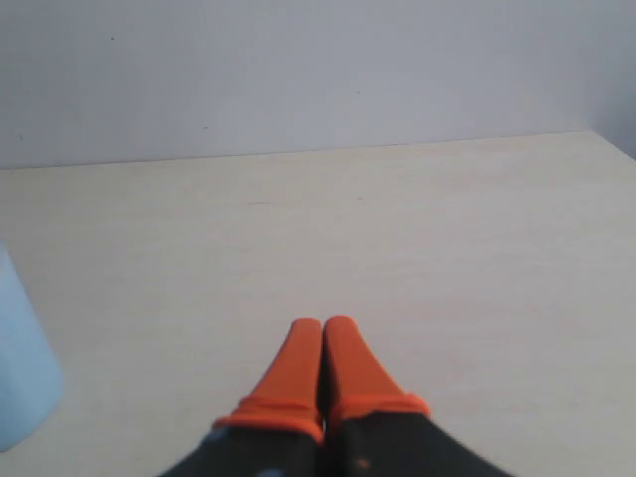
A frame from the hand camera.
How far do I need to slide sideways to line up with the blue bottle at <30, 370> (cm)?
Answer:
Just about 18.7 cm to the left.
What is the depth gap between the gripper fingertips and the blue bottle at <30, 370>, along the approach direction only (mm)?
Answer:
171 mm ahead.
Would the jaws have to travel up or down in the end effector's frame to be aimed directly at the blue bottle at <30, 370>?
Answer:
You'd move down.
